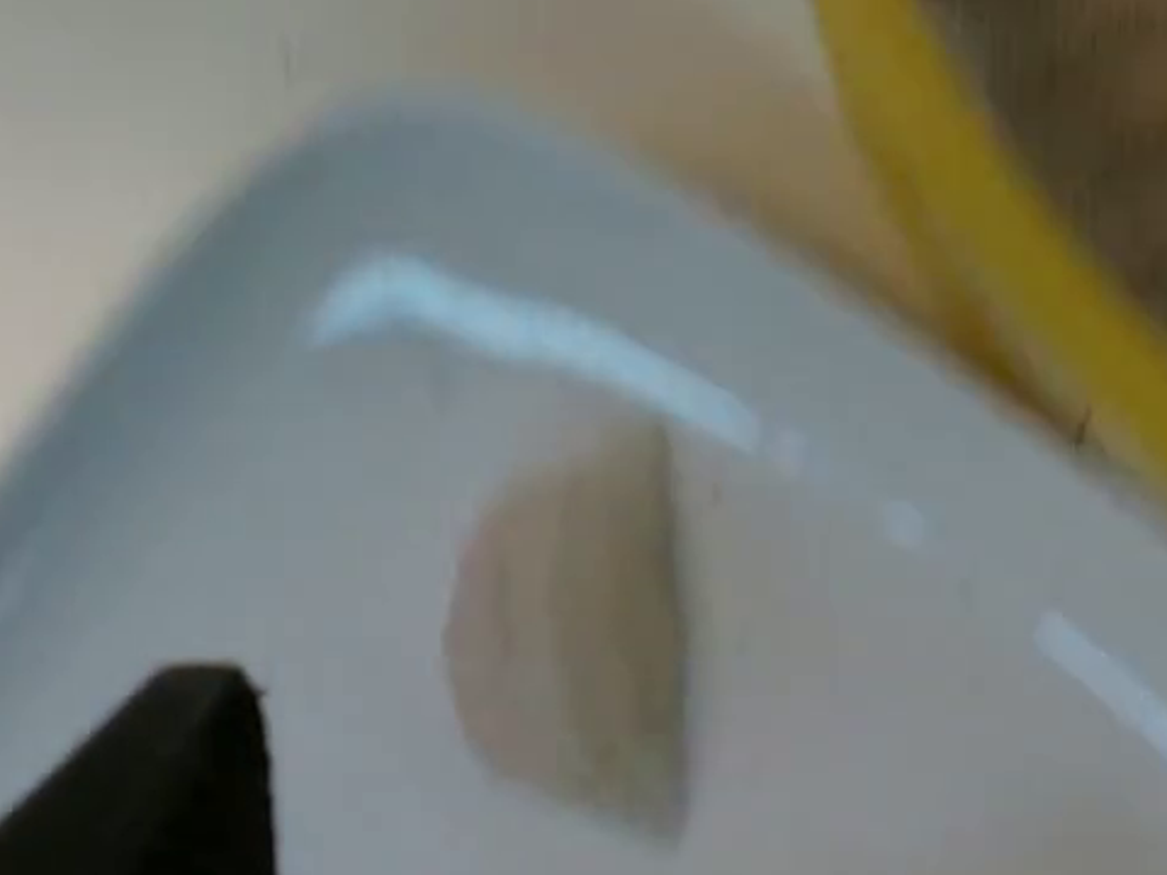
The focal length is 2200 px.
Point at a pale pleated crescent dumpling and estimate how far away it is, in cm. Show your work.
Pixel: (565, 638)
Edges: (565, 458), (565, 803)
Size in pixels = 803 - 458 = 345 px
Physical size: about 4.5 cm
Distance = focal length * physical size / size in pixels = 2200 * 4.5 / 345 = 28.7 cm
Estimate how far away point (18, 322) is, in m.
0.308
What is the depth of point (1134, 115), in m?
0.265
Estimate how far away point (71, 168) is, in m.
0.311
